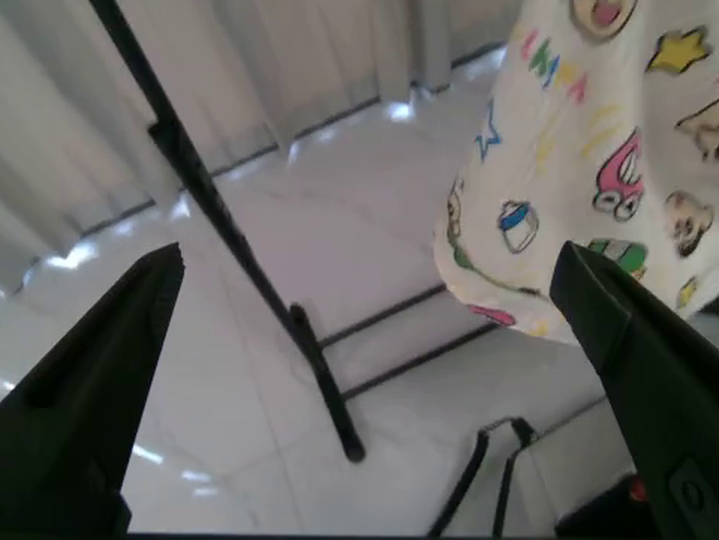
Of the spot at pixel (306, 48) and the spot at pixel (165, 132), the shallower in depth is the spot at pixel (165, 132).
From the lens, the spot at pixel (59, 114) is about 1.2 metres away.
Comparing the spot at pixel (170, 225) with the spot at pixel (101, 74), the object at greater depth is the spot at pixel (170, 225).
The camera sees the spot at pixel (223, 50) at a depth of 1.3 metres.
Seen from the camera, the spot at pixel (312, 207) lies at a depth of 1.4 metres.
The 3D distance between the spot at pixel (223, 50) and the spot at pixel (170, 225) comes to 0.5 metres.
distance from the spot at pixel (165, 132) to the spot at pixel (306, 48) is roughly 1.1 metres
